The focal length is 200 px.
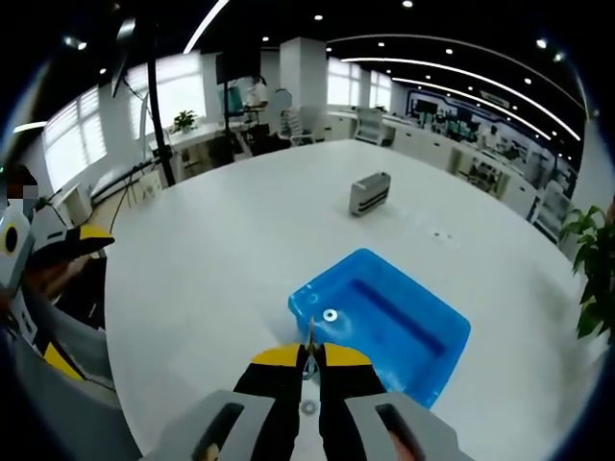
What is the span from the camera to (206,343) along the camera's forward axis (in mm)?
196

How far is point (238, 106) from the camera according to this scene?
51.05 inches

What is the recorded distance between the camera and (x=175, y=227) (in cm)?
36.7

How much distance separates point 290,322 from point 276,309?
0.025 m

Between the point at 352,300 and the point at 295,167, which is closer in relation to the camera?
the point at 352,300

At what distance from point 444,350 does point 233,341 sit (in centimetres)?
24.5

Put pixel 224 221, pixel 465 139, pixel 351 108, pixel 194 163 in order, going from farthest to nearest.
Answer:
pixel 351 108, pixel 465 139, pixel 194 163, pixel 224 221

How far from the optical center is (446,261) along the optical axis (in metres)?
0.300

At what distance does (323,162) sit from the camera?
649mm

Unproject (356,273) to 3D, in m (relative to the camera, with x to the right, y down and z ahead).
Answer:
(0.058, 0.034, 0.252)

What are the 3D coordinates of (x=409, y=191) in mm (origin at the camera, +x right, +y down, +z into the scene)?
(277, -152, 502)

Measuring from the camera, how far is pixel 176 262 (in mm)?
290

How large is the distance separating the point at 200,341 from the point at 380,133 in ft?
9.320

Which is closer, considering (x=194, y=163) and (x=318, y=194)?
(x=318, y=194)

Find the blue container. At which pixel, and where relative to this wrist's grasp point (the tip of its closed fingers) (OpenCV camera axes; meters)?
(384, 317), offset (0.087, 0.025, 0.099)

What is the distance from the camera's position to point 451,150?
5.601 feet

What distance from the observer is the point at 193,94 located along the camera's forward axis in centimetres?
261.9

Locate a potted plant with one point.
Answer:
(590, 279)

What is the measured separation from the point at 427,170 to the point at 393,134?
7.071 ft
